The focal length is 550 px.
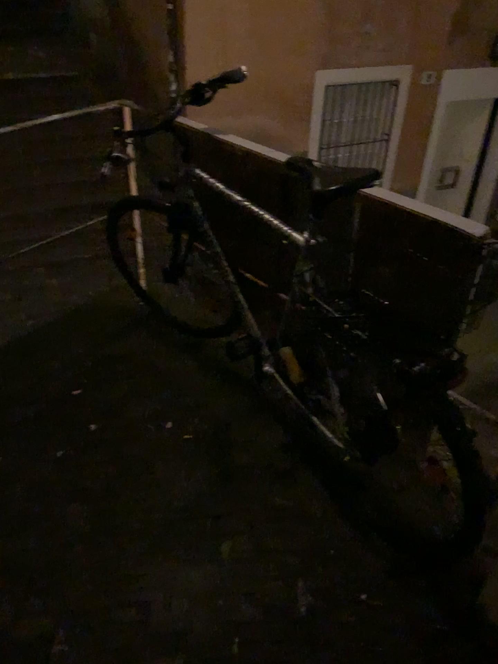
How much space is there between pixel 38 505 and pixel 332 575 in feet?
2.96

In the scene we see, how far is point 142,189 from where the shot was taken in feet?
6.72

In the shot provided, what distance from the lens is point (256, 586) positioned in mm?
1499

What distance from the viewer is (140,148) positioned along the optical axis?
1920mm

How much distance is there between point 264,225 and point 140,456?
91 cm

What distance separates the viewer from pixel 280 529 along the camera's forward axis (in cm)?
165

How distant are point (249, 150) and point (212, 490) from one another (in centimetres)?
113

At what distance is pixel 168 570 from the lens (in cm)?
152

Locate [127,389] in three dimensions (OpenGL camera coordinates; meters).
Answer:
(-0.47, -0.25, -2.16)

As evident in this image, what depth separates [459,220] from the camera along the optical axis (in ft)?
4.43

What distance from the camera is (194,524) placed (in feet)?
5.44

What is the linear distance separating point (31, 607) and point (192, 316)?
131 cm

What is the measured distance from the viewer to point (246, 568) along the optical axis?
1.54 meters

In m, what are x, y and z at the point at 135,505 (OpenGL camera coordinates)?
(-0.35, -0.56, -1.71)

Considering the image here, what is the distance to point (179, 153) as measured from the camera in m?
1.78

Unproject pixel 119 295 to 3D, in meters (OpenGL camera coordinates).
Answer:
(-0.64, 0.14, -2.73)
